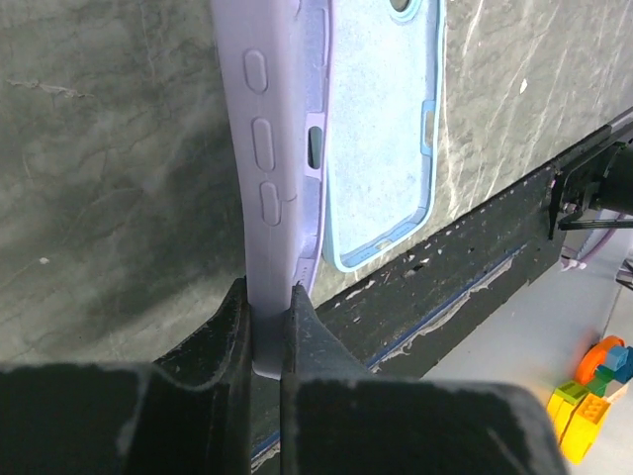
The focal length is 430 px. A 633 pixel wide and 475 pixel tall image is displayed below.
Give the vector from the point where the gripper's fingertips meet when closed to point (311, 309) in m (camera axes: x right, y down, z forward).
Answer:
(0.013, 0.001, -0.034)

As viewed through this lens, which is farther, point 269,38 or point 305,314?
point 305,314

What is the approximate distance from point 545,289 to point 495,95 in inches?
11.07

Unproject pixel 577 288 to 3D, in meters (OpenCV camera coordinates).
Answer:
(0.335, 0.066, 0.564)

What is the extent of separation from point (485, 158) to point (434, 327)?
12.1 centimetres

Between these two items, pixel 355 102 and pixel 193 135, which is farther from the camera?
pixel 355 102

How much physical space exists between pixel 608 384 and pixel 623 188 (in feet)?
1.755

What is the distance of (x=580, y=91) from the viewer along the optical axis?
14.00 inches

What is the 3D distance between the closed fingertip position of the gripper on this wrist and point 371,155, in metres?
0.090

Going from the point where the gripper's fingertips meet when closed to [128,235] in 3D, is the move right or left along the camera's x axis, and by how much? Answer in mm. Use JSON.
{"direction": "left", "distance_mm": 50}

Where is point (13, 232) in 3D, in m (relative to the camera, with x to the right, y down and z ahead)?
(-0.088, -0.002, 0.118)

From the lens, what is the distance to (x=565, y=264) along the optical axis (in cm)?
48.0

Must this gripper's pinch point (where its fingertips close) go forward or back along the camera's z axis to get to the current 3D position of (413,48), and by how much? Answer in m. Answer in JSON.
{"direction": "forward", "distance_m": 0.050}

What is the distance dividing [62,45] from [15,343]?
0.299 feet

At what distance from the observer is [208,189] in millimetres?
156

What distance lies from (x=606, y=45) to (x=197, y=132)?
1.218ft

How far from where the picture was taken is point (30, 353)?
5.20 inches

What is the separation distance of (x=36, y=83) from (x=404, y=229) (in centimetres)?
18.6

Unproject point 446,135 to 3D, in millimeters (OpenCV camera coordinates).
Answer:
(74, -59, 249)

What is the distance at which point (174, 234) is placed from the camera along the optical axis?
0.153m

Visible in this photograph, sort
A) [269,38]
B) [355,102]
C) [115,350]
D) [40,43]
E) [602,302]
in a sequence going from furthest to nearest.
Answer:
1. [602,302]
2. [355,102]
3. [115,350]
4. [40,43]
5. [269,38]

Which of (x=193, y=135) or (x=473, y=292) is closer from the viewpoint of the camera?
(x=193, y=135)

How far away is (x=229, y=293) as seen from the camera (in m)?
0.126

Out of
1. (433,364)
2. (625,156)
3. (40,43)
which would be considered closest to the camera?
(40,43)

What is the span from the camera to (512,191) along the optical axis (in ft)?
1.095

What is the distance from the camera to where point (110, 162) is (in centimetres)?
12.9

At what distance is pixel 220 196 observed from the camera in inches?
6.33
